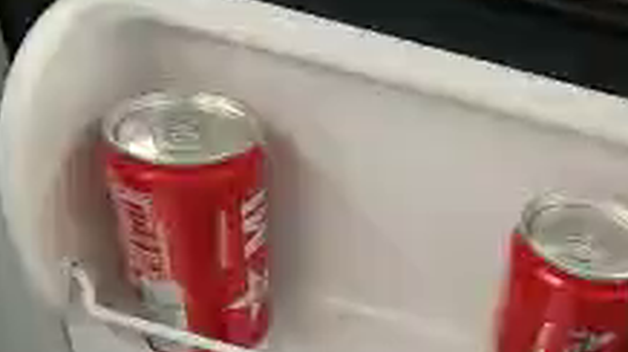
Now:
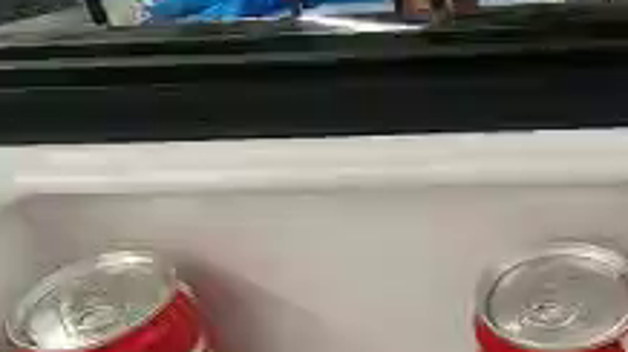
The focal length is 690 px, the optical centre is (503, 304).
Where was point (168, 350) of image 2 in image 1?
[237, 190]
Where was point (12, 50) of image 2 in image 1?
out of view
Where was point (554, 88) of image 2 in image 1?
out of view
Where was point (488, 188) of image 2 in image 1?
[551, 131]
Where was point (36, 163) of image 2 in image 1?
out of view
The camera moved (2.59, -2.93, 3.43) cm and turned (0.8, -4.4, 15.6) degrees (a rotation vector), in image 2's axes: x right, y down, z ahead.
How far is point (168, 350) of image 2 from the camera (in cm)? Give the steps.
Match in image 1: (237, 190)
Lens distortion: small
Corrected for the turn = (237, 190) rotated by (-0.8, 4.4, -15.6) degrees = (277, 269)
Disparity in x = 277 - 168 = 109 px
Pixels from centre = 277 - 503 = -226 px
Depth = (focal length × move right - pixels from centre × move ahead) / disparity = (690 × 2.59 - (-226) × 3.43) / 109 = (1787.1 - (-775.18)) / 109 = 2562.28 / 109 = 23.5 cm
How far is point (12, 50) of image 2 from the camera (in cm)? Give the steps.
Match in image 1: out of view, so can't triangulate
Depth by eye ≈ 22.2 cm
